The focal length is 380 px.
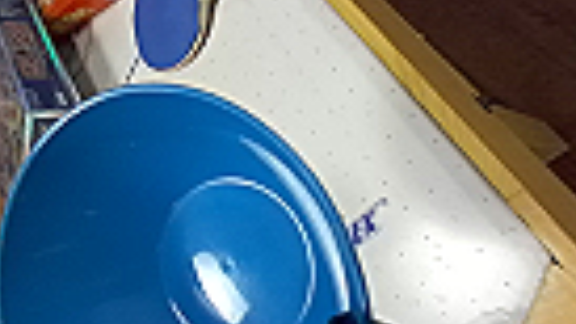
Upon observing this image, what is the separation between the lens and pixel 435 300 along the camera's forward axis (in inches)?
10.78

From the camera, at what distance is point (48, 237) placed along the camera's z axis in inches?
7.09

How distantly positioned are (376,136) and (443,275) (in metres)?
0.11

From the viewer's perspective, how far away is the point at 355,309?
0.11m

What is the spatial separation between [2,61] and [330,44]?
53.4 cm

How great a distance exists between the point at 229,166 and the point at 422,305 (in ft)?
0.65

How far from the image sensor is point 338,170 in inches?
12.75

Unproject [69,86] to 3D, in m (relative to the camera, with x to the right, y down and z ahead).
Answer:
(-0.315, -0.110, 0.556)

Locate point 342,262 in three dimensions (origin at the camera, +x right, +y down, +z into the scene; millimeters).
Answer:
(17, 31, 118)

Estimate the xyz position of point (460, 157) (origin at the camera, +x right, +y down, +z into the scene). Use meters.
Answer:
(0.117, -0.003, 0.254)

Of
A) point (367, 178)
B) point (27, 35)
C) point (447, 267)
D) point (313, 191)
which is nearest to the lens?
point (313, 191)

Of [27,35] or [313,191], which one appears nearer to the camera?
[313,191]

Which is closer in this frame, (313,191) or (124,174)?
(313,191)

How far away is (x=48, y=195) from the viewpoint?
173 millimetres

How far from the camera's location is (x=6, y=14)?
2.002 ft

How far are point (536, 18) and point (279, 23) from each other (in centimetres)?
79.1

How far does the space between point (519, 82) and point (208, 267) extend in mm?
948

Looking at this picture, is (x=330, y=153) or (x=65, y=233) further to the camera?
(x=330, y=153)

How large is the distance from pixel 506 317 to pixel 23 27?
2.402 feet

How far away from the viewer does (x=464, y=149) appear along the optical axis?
9.40 inches

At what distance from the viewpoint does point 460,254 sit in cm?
25.9

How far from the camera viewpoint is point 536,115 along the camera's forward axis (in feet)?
2.87

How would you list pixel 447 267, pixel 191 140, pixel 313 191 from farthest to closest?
pixel 447 267
pixel 191 140
pixel 313 191
